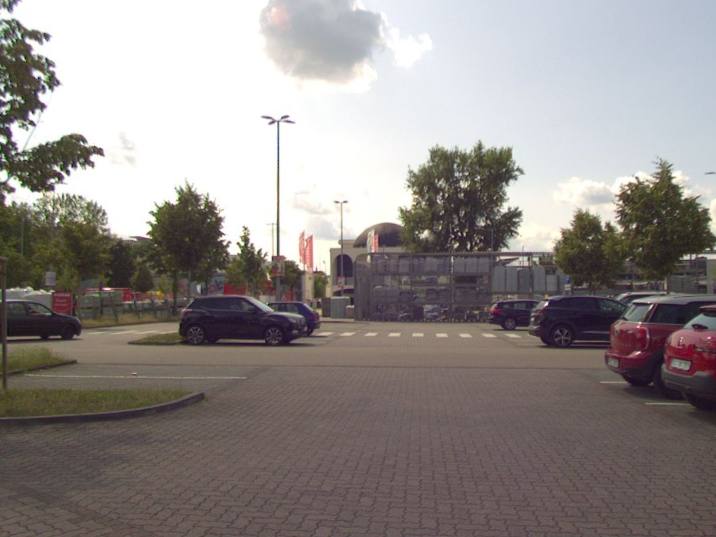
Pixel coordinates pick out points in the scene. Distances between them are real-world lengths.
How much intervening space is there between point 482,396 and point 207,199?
1718 centimetres

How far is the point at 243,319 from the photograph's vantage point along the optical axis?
21567 millimetres

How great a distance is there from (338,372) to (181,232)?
40.7 feet

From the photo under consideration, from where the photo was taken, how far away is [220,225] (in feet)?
83.1

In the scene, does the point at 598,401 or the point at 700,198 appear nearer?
the point at 598,401

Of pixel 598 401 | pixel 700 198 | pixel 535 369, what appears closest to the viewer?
pixel 598 401

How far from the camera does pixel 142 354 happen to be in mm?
18188

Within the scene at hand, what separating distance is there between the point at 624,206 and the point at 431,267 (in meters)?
24.0

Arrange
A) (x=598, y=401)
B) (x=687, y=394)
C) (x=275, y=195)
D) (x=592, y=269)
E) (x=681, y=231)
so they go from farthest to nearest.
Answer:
(x=275, y=195) > (x=592, y=269) > (x=681, y=231) > (x=598, y=401) > (x=687, y=394)

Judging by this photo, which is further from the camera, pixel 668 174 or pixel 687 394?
pixel 668 174

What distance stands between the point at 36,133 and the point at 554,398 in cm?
846

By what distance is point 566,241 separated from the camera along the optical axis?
34.4m

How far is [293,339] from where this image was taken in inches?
850

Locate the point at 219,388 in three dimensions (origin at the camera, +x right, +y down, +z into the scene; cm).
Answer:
(-235, 198, 1152)

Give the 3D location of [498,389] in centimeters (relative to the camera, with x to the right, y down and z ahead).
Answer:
(242, 202, 1158)

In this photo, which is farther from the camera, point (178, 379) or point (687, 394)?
point (178, 379)

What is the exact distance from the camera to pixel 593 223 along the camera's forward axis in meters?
33.5

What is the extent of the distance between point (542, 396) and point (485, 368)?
4.48 metres

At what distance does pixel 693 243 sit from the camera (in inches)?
904

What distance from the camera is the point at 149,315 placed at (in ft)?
154

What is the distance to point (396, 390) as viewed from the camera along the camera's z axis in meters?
11.3

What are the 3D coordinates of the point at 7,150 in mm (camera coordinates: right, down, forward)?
(-4687, -1534, 9150)

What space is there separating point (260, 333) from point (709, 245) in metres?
15.4
